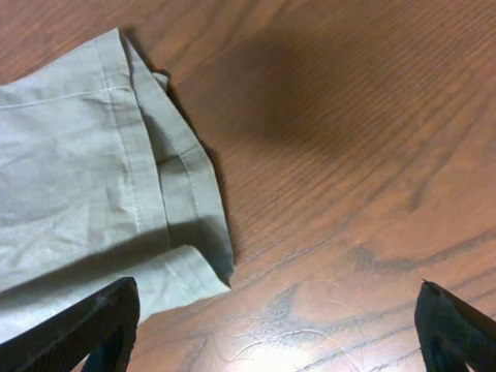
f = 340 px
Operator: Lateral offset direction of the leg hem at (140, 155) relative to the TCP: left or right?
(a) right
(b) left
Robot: b
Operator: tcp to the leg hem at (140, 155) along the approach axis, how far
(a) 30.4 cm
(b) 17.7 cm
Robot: b
